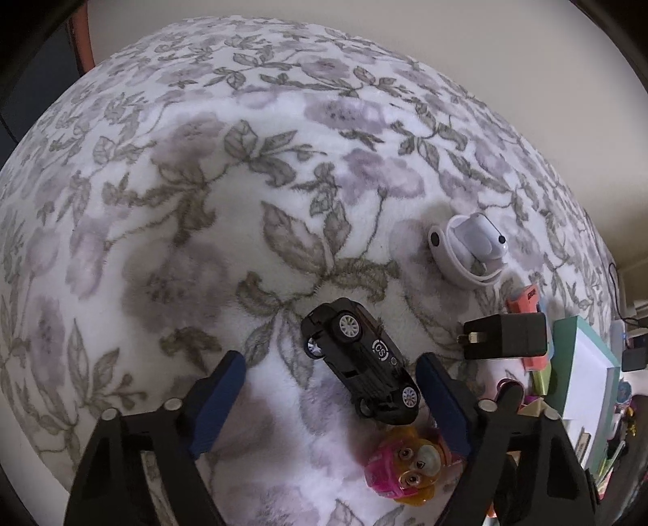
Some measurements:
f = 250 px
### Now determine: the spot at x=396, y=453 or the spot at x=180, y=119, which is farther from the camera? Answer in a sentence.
Of the spot at x=396, y=453 and the spot at x=180, y=119, the one with the larger depth is the spot at x=180, y=119.

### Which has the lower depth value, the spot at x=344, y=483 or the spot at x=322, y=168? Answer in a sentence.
Of the spot at x=322, y=168 and the spot at x=344, y=483, the one nearer the lens is the spot at x=344, y=483.

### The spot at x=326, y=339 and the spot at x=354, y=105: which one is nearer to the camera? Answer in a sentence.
Comparing the spot at x=326, y=339 and the spot at x=354, y=105, the smaller distance from the camera belongs to the spot at x=326, y=339.

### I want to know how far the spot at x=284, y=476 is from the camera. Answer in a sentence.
By my estimate, the spot at x=284, y=476 is 4.1 in from the camera.

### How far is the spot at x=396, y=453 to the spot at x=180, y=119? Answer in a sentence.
The distance of the spot at x=396, y=453 from the spot at x=180, y=119 is about 10.9 in.

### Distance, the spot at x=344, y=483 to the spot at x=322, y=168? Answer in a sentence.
From the spot at x=344, y=483 to the spot at x=322, y=168 it is 7.8 in.

